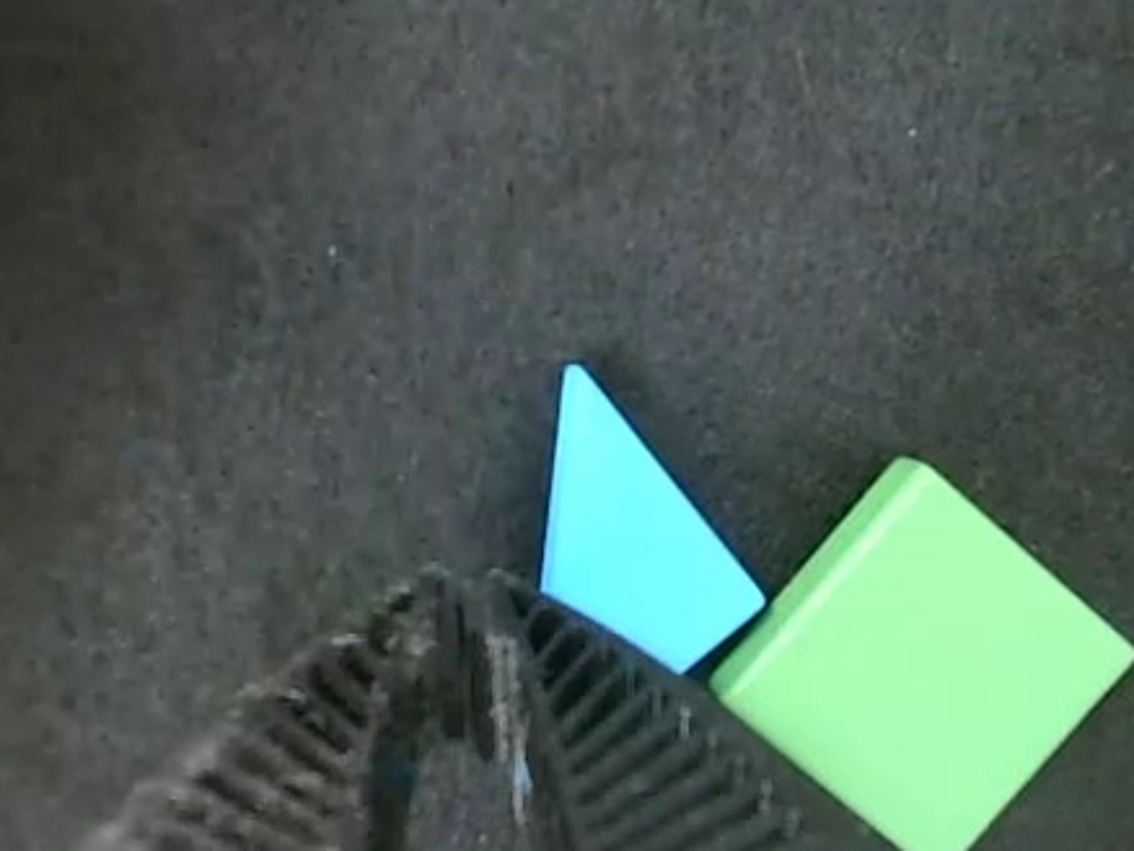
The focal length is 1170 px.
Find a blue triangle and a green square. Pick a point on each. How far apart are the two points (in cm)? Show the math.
Blue triangle: at (635, 557), depth: about 13.2 cm
Green square: at (922, 663), depth: about 13.6 cm
Difference in the image plane: about 3.6 cm
Depth difference = 13.6 - 13.2 = 0.4 cm
Total distance = sqrt(difference in the image plane^2 + depth difference^2) = sqrt(3.6^2 + 0.4^2) = 3.6 cm
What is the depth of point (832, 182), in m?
0.136
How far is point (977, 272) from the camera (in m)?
0.138
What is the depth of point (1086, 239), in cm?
13.9
